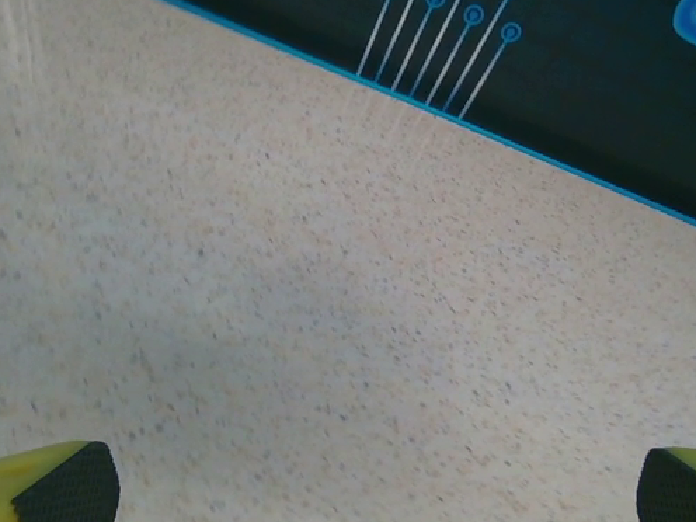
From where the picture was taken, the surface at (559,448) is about 13.1 inches away.
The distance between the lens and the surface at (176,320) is 11.9 inches.
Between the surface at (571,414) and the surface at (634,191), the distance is 13.2 inches.
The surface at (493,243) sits 17.0 inches from the camera.
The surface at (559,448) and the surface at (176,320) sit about 9.6 inches from each other.
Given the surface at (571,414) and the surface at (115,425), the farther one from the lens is the surface at (571,414).
